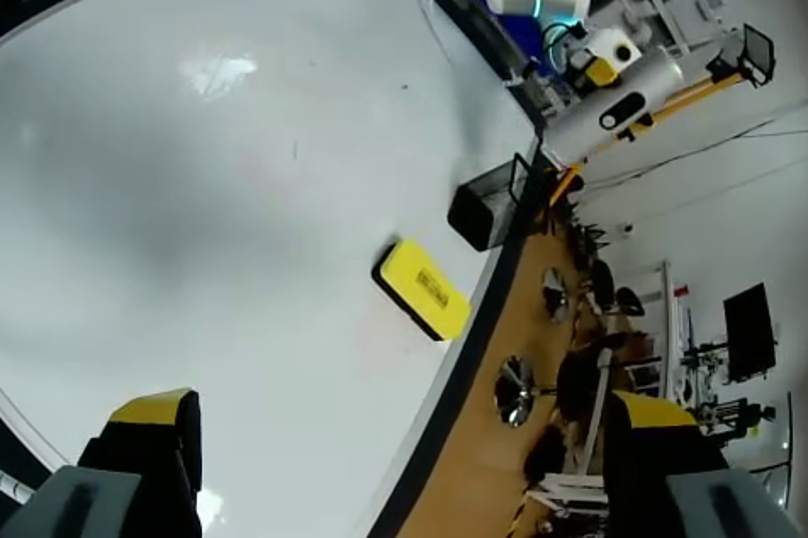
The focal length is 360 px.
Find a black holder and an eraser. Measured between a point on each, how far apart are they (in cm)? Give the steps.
Black holder: at (489, 204), depth ≈ 41.8 cm
Eraser: at (423, 287), depth ≈ 34.5 cm
Offset across the image ≈ 12.3 cm
Depth offset = 41.8 - 34.5 = 7.3 cm
Distance = √(offset across the image² + depth offset²) = √(12.3² + 7.3²) = 14.3 cm
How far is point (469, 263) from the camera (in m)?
0.444
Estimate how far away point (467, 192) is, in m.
0.457
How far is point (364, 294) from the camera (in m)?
0.330
